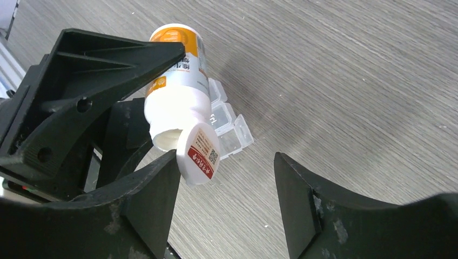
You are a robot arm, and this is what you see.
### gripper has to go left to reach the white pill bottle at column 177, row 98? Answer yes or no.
Yes

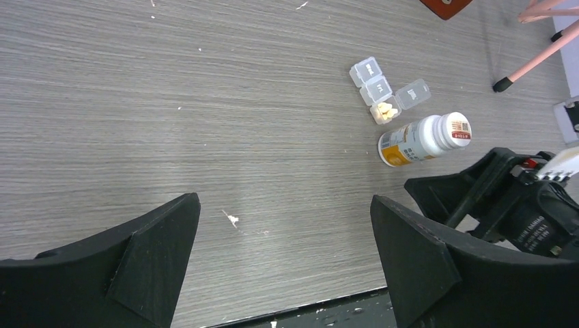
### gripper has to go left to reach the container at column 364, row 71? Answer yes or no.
No

